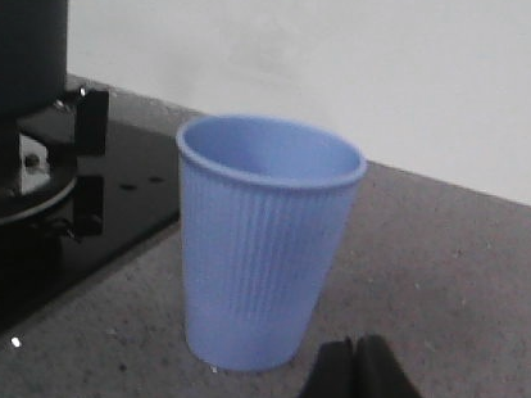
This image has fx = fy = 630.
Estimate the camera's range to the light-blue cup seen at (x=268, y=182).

approximately 9.1 inches

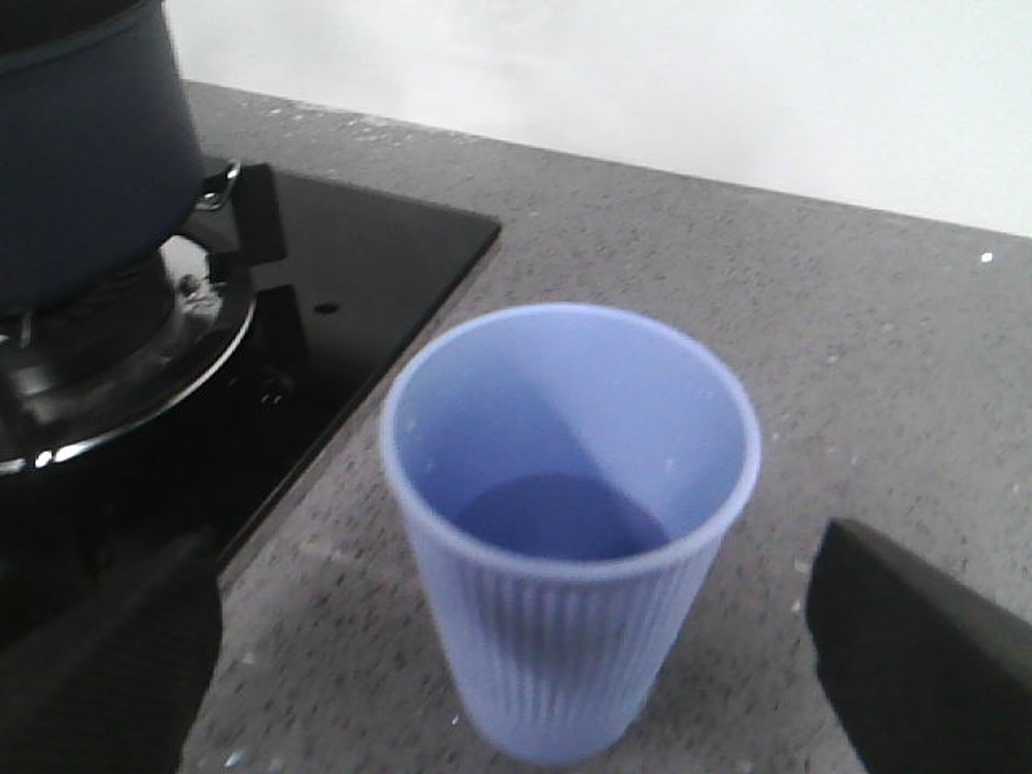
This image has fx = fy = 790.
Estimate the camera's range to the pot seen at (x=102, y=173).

approximately 10.2 inches

